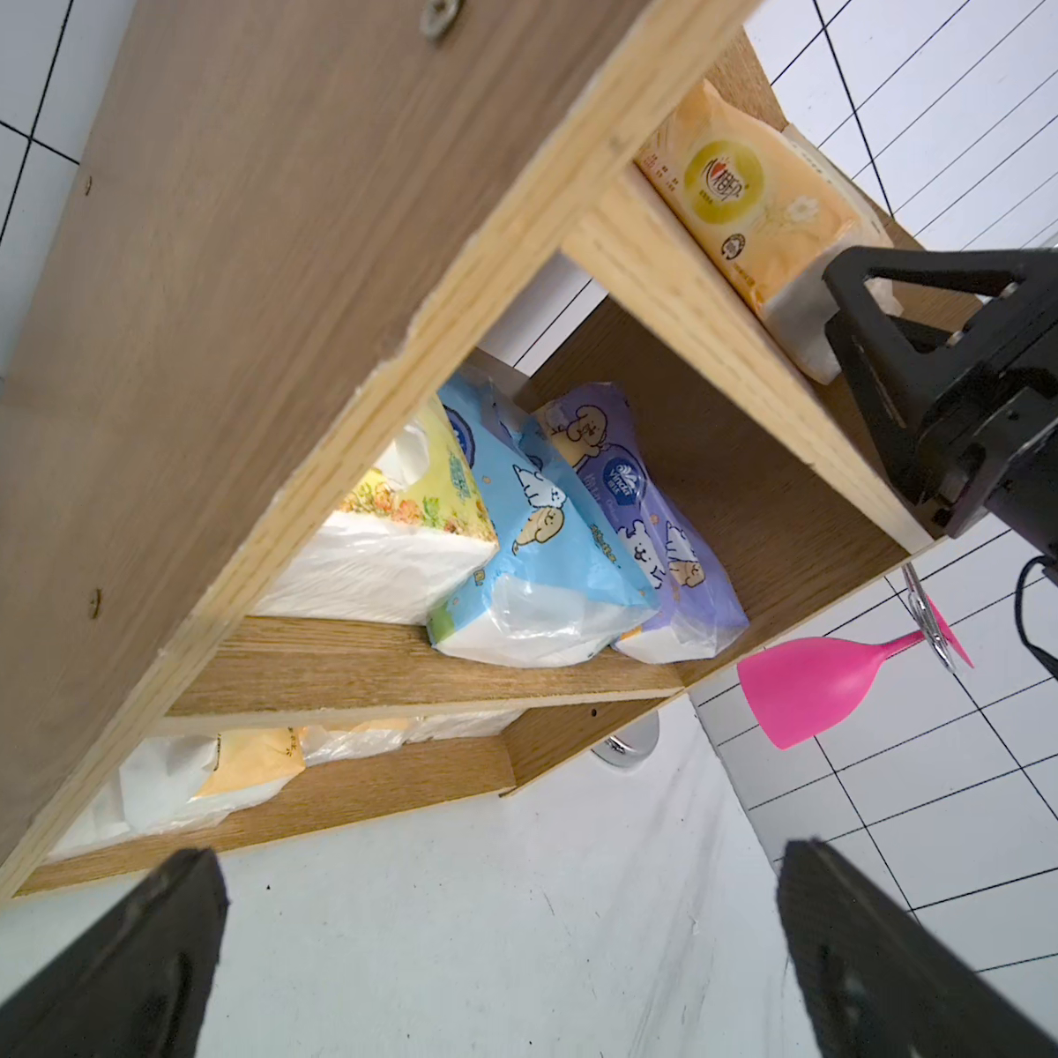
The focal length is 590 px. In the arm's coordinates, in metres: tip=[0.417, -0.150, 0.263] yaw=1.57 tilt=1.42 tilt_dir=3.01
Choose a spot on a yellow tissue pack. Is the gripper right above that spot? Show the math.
Yellow tissue pack: pixel (770, 211)
Spot straight below the gripper: below the image
Offset right in the image ≈ 0.063 m
Offset up in the image ≈ 0.233 m
Image right, in the arm's axes = (cos(yaw), sin(yaw)) = (cos(1.57), sin(1.57)) = (0.001, 1.000)
Image up, in the arm's axes = (-sin(yaw), cos(yaw)) = (-1.000, 0.001)
Move = offset right × image right + offset up × image up = 0.063 × (0.001, 1.000) + 0.233 × (-1.000, 0.001) = (-0.233, 0.063) m
New position = tip + move = (0.417, -0.150) + (-0.233, 0.063) = (0.184, -0.087) m
Distance to move = √((-0.233)² + 0.063²) = 0.241 m
Lined up (within 0.02 m)? 0.241 ≥ 0.02, so no
